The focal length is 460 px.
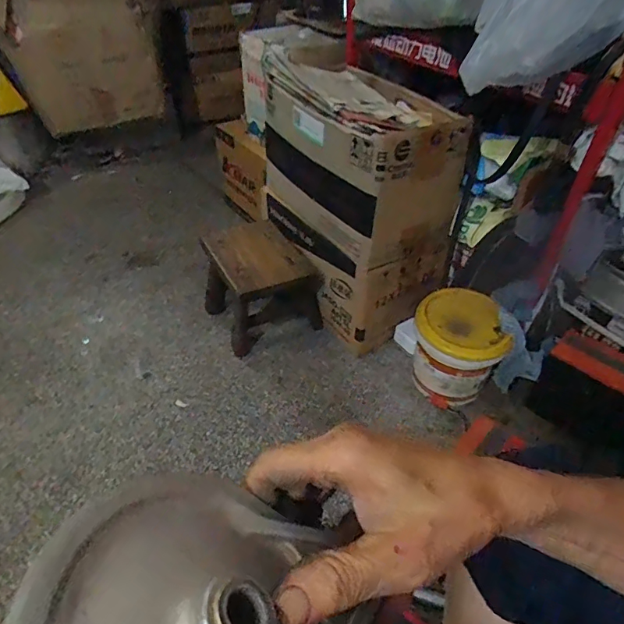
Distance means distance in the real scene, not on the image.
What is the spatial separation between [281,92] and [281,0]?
4.827 feet

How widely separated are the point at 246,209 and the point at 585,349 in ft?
3.404

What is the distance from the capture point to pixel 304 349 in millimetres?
1038

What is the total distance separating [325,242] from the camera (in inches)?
37.01

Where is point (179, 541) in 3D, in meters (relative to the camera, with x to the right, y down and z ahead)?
(-0.054, 0.093, 0.186)

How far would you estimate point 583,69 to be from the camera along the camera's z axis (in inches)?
24.90

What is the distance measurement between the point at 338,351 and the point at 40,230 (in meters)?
1.282

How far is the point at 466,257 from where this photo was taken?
0.973 metres

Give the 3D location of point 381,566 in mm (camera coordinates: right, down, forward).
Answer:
(27, 100, 180)

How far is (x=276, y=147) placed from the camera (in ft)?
3.283

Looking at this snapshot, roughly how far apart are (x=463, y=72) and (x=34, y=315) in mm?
1076

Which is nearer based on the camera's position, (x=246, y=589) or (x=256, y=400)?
(x=246, y=589)

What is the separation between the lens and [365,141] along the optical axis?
72.1 centimetres

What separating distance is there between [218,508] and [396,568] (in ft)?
0.266

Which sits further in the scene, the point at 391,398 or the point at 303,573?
the point at 391,398

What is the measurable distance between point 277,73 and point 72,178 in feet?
3.785

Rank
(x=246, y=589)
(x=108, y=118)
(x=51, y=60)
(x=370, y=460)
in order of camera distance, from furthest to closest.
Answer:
(x=108, y=118) > (x=51, y=60) > (x=370, y=460) > (x=246, y=589)

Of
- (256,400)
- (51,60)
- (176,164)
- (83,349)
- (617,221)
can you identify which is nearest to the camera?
(617,221)

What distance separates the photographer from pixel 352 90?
1.075m

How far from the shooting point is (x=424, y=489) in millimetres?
204

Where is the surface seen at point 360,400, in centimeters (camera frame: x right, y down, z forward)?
(10.1, 18.3, 94.4)

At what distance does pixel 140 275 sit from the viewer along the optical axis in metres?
1.272

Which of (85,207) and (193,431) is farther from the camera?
(85,207)
